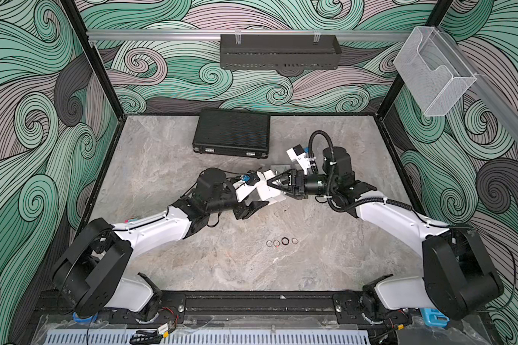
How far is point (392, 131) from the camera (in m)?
1.20
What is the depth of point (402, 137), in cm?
113.0
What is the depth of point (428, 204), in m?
0.98
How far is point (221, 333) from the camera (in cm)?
71.5
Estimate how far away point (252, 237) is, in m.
0.88
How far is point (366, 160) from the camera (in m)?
1.08
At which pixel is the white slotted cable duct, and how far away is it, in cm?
(203, 339), 70.9 cm
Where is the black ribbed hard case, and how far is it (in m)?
(229, 137), 1.125 m
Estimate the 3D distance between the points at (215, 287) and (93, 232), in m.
0.46
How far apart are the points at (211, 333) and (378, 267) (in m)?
0.52
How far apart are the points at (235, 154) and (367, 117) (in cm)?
63.5
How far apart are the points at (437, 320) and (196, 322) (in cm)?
61.9
